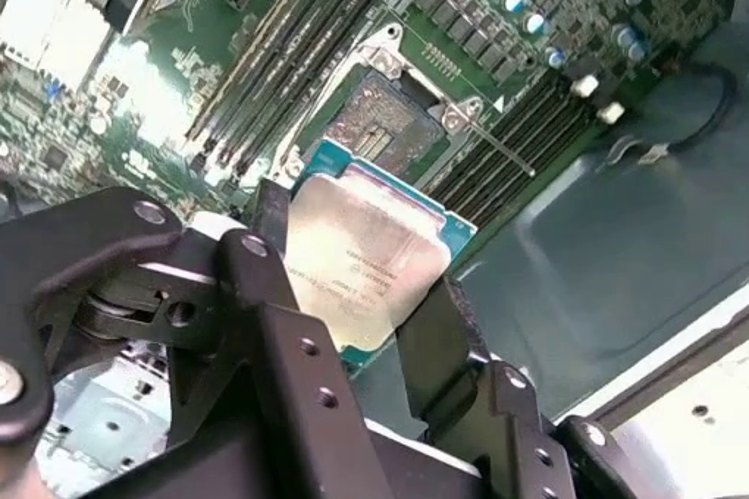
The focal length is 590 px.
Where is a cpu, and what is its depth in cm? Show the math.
Pixel: (369, 253)
Opposite edges: (290, 200), (421, 303)
Size in pixels = √((421 - 290)² + (303 - 200)²) = 167 px
True size ≈ 4.4 cm
Depth = focal length × true size / size in pixels = 590 × 4.4 / 167 = 15.5 cm
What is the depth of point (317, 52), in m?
0.284
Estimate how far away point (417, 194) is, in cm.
14.1
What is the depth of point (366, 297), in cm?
15.3
